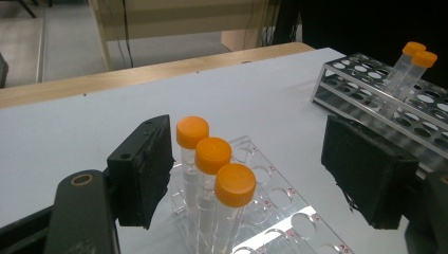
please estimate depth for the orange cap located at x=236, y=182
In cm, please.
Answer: approximately 11.4 centimeters
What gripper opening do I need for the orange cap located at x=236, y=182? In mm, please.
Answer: approximately 19 millimeters
